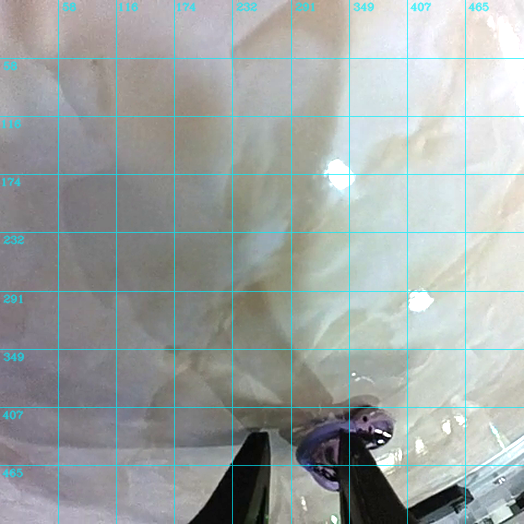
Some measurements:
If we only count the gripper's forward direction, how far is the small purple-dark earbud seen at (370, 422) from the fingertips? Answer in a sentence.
In the gripper's forward direction, the gap from the tips to the small purple-dark earbud seen at (370, 422) measures 0.4 in.
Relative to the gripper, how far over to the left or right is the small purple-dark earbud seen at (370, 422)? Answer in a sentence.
The side offset from the fingertips to the small purple-dark earbud seen at (370, 422) works out to 0.8 in to the right.
